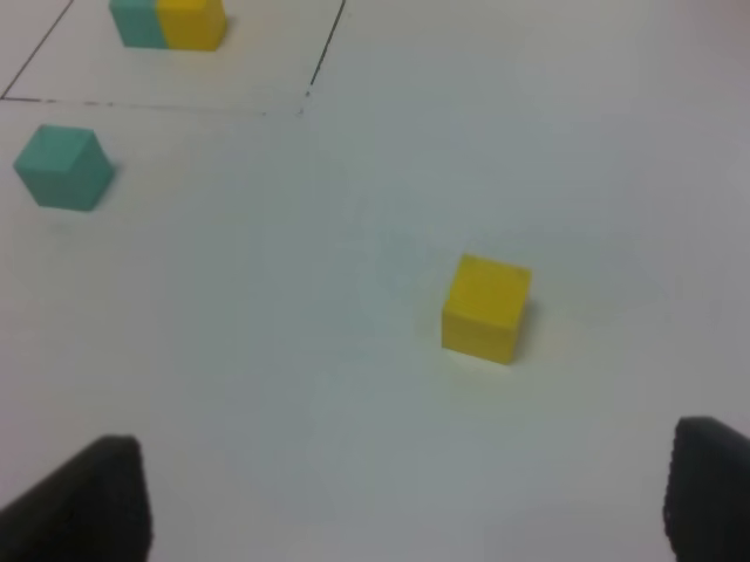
Split the photo with one vertical cut so the yellow cube at <486, 307> and the teal cube at <65, 168> land in different parts: is the teal cube at <65, 168> in the right or left part? -> left
Viewing the camera frame correctly, on which side of the gripper is the yellow cube at <486, 307>, right or left? -> right
When handing tools across in bottom-to-top image order, which of the teal cube at <65, 168> or the yellow cube at <486, 307> passes over first? -> the yellow cube
If the teal cube at <65, 168> switched sides relative to the gripper, would it end up on the camera's left? -> no
